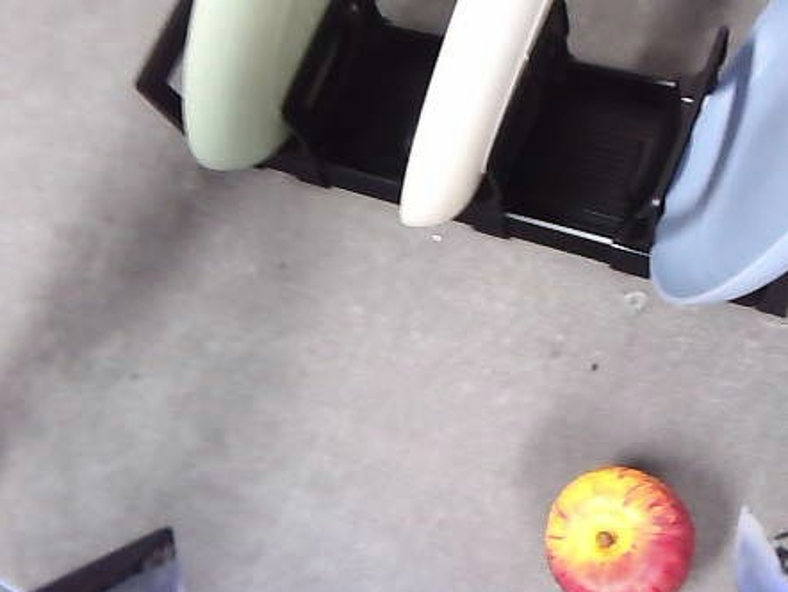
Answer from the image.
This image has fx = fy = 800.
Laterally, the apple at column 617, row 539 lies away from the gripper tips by 7.0cm to the right.
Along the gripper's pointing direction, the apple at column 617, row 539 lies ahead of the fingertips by 20.6cm.
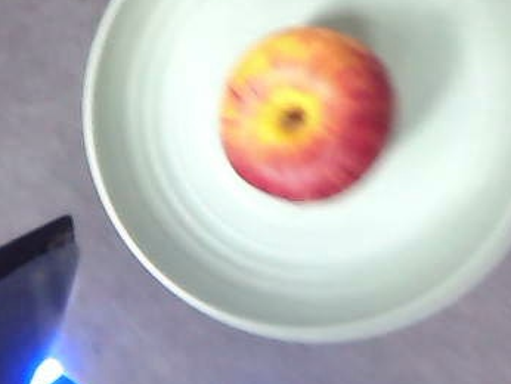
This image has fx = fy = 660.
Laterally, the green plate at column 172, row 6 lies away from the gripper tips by 6.4cm to the left.
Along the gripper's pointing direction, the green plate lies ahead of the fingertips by 18.1cm.
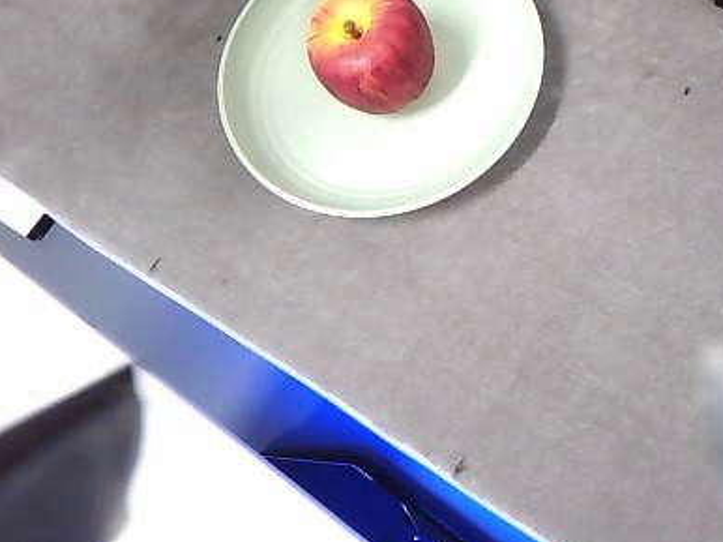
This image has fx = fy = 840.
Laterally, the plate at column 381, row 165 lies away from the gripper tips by 3.0cm to the left.
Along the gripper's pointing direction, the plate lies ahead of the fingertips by 36.7cm.
